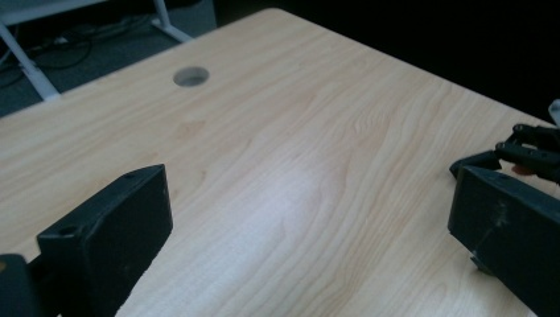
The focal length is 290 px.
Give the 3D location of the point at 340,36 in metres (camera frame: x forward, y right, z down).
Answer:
(0.483, 0.100, -0.207)

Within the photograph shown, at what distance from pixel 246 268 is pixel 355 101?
250mm

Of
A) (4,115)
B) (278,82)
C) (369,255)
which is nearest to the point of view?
(369,255)

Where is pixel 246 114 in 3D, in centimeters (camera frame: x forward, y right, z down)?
(35.2, -4.2, -5.5)

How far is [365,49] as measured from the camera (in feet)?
1.499

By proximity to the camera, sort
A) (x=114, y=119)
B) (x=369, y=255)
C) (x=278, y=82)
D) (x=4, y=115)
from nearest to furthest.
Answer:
1. (x=369, y=255)
2. (x=114, y=119)
3. (x=278, y=82)
4. (x=4, y=115)

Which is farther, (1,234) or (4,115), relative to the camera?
(4,115)

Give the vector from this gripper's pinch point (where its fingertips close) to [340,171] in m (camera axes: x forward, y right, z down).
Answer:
(0.184, 0.052, 0.005)

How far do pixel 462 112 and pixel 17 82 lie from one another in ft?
6.012

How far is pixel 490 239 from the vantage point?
7.1 cm

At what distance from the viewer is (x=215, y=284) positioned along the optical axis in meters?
0.223

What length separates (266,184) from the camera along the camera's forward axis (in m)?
0.286

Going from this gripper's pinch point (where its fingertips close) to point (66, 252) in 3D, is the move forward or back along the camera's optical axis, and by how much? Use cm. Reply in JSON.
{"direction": "back", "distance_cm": 6.1}

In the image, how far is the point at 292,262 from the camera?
236mm

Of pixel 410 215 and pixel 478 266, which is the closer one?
pixel 478 266

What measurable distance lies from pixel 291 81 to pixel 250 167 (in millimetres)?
159

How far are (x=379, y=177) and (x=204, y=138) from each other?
195mm

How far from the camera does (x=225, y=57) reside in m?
0.434

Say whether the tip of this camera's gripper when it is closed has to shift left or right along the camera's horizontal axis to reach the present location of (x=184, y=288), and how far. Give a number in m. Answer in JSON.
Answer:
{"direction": "left", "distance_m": 0.084}

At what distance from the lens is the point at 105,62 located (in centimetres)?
151.0

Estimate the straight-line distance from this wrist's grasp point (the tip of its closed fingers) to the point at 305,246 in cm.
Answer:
14.8

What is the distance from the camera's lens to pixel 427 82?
40.3 centimetres

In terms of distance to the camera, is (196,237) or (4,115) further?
(4,115)

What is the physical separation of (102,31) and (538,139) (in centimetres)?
210.9

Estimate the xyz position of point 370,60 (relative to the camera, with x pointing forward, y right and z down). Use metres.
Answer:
(0.436, 0.137, -0.151)

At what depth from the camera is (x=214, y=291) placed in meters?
0.220

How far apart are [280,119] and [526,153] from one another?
0.778 feet
